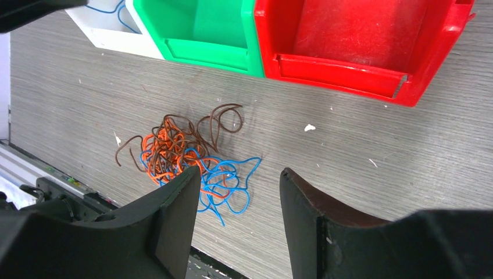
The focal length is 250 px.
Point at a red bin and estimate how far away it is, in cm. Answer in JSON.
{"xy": [365, 47], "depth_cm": 21.3}
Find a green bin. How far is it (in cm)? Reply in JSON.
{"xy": [202, 31], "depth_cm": 28.2}
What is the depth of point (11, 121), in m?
0.509
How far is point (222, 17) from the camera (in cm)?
26.9
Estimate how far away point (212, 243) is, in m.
0.316
